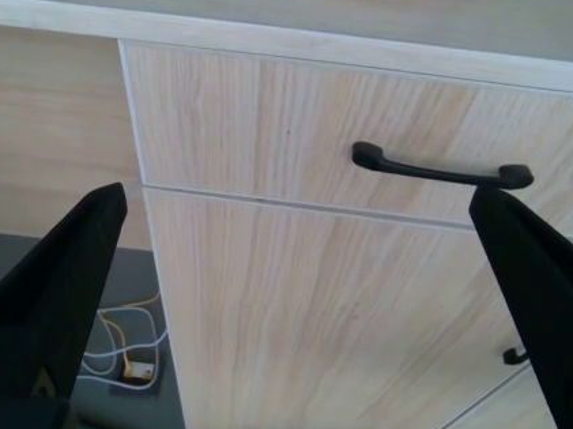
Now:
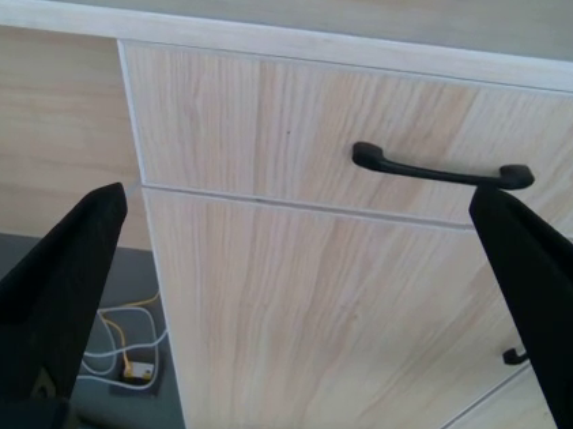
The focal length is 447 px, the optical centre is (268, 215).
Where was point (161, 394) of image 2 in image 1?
[161, 394]
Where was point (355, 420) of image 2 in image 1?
[356, 420]
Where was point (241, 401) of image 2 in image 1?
[241, 401]
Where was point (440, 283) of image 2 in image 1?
[440, 283]
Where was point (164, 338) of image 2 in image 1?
[164, 338]
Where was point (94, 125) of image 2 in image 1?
[95, 126]
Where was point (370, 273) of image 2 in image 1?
[370, 272]
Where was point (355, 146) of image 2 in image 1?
[355, 145]
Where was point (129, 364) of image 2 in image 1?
[130, 364]
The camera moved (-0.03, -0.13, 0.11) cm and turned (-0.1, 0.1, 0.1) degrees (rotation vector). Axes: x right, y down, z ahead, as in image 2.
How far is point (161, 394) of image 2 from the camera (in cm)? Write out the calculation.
In image 1: (161, 394)
Lens distortion: small
With the camera's turn undone = (161, 394) rotated by (0.1, -0.1, -0.1) degrees = (161, 393)
Disparity in y = 393 - 394 = -1 px, too small to triangulate
Estimated depth ≈ 108.8 cm
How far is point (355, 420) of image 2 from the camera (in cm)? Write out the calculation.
In image 1: (356, 420)
Lens distortion: small
With the camera's turn undone = (356, 420) rotated by (0.1, -0.1, -0.1) degrees = (355, 419)
Disparity in y = 419 - 420 = -1 px, too small to triangulate
Estimated depth ≈ 77.9 cm
